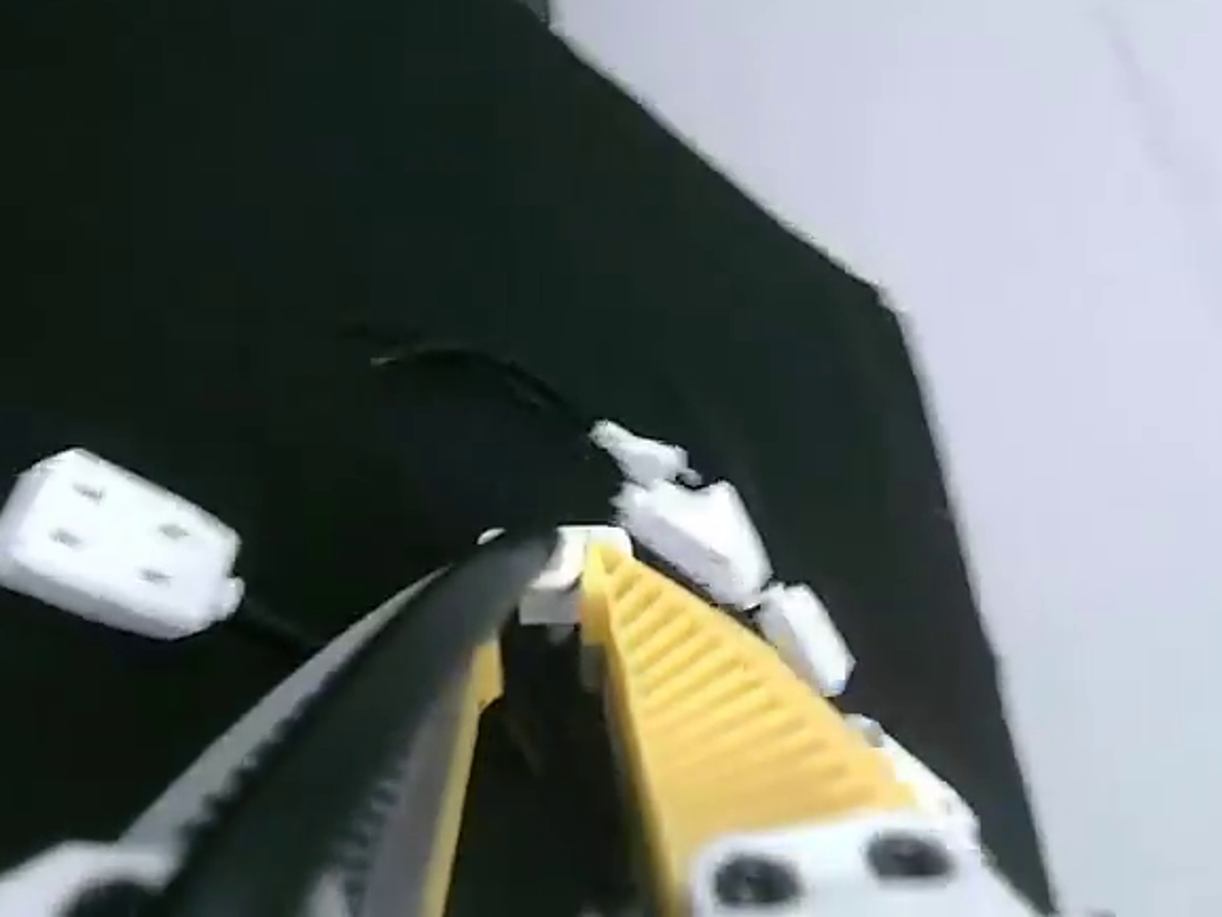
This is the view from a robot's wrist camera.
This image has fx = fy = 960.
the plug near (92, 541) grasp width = 0.03 m
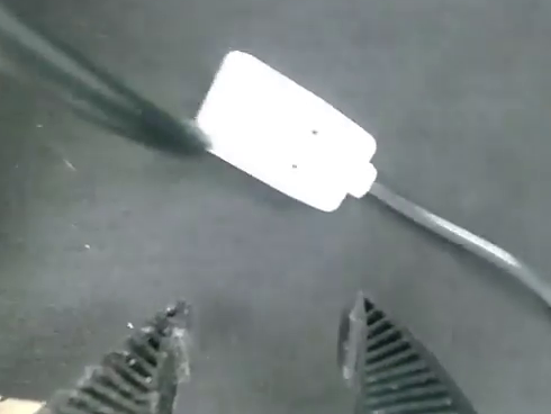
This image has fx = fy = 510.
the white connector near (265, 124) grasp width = 0.03 m
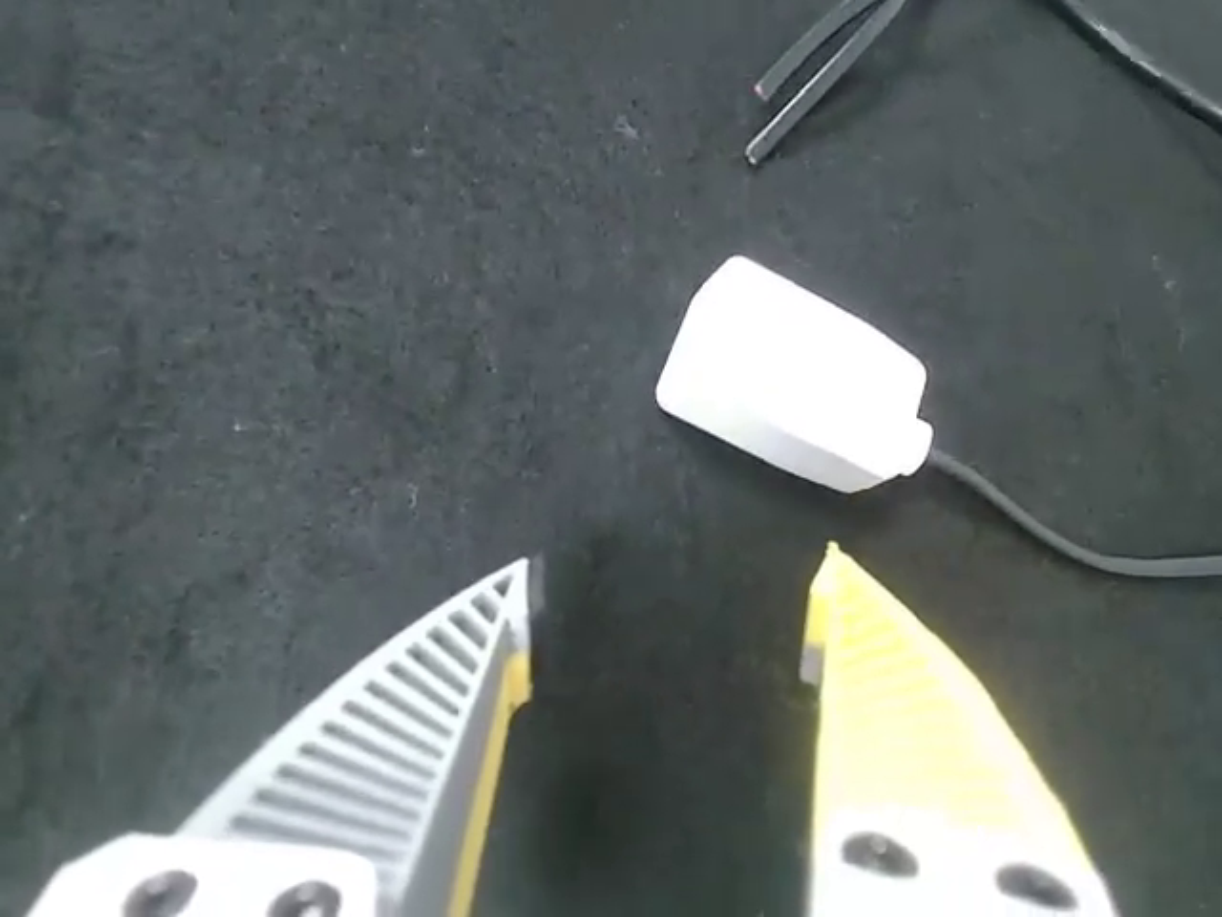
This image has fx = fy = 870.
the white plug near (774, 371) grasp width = 0.03 m
